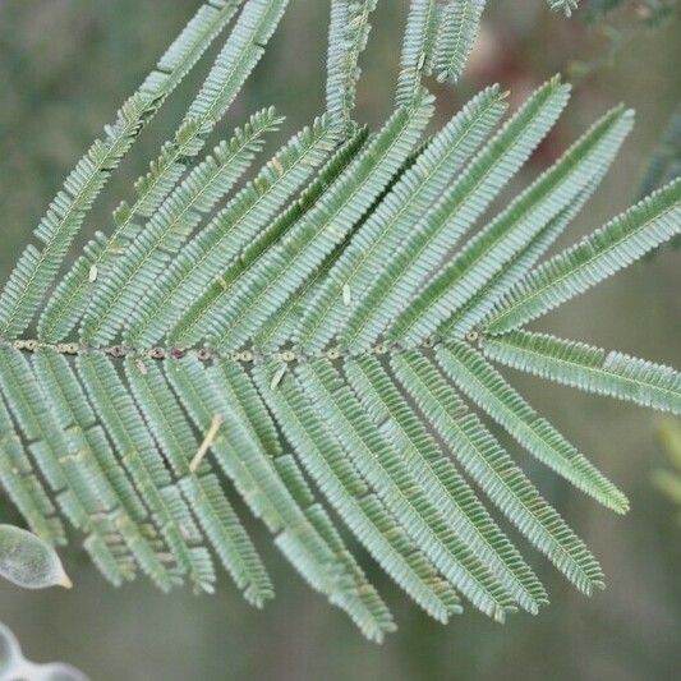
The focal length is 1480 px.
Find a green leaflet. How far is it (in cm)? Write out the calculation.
Location: (263, 475)
Edge pixels: (189, 360), (358, 624)
Size in pixels = √((358 − 189)² + (624 − 360)²) = 313 px
True size ≈ 3.2 cm
Distance from the camera = focal length × true size ÷ size in pixels = 1480 × 3.2 ÷ 313 = 15.1 cm
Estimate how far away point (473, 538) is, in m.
0.152
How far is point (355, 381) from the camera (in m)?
0.155
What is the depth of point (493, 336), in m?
0.157
